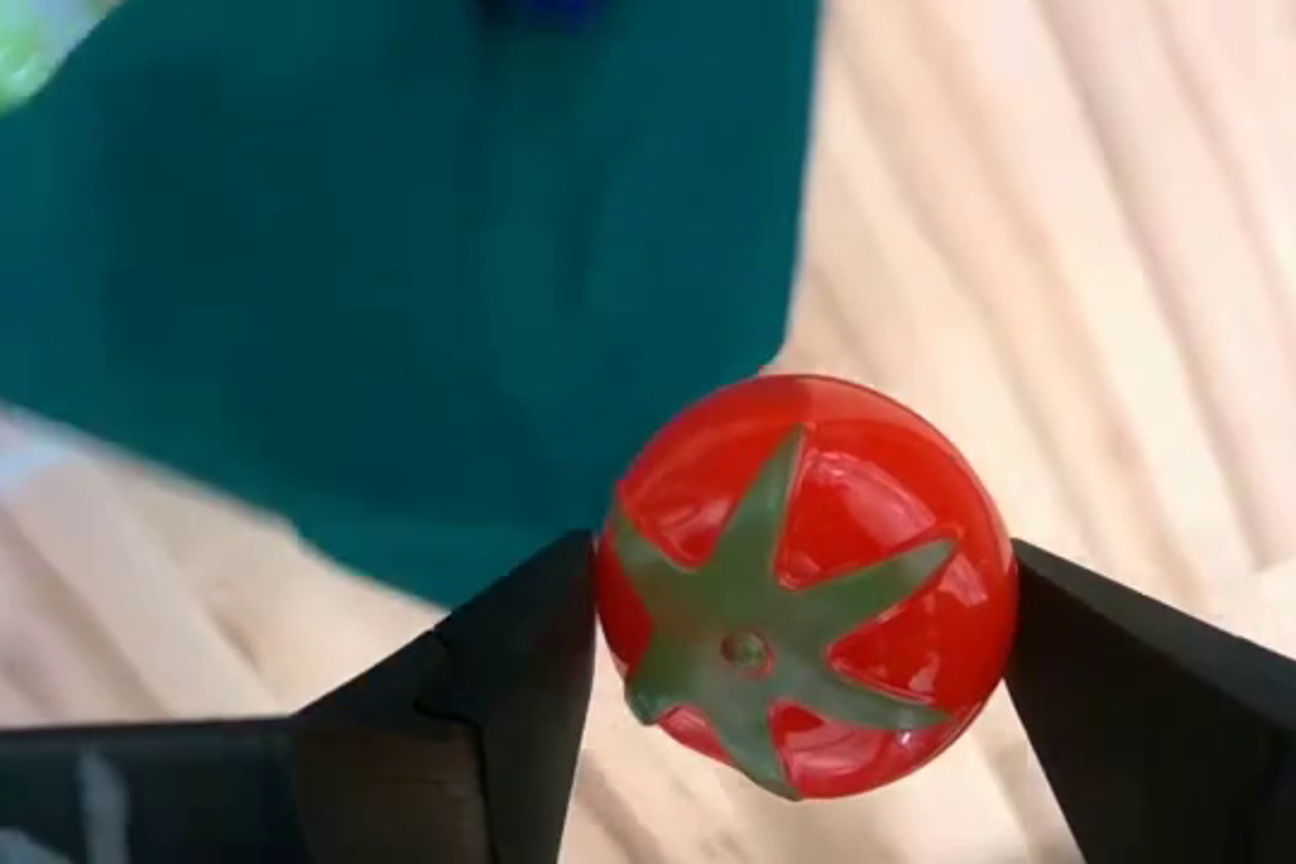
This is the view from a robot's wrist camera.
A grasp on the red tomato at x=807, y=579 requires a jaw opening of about 5 cm.
